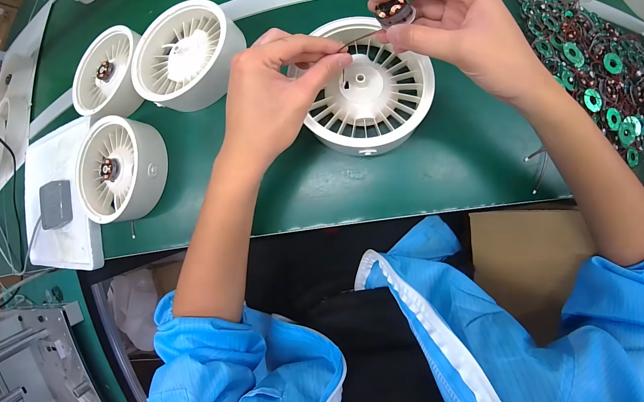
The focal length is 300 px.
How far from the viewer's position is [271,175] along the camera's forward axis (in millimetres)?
360

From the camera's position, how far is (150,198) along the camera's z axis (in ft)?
1.16

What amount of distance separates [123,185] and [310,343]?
0.32m

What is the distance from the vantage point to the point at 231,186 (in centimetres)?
25.1

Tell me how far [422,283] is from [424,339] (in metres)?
0.10

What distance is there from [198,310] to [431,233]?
34.5 centimetres

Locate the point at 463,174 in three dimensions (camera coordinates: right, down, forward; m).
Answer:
(0.163, -0.034, 0.323)

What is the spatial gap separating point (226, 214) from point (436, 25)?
0.24 m

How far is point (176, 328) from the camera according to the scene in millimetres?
270

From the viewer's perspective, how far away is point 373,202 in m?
0.33

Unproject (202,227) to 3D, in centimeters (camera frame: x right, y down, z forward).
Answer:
(-11.5, 2.3, 27.4)

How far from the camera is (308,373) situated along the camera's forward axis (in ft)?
0.89

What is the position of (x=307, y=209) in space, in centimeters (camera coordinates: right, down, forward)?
(-1.7, 0.9, 34.6)

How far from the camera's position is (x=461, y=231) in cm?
45.2

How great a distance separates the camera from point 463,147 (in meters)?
0.32

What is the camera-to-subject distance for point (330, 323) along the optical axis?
1.169 ft
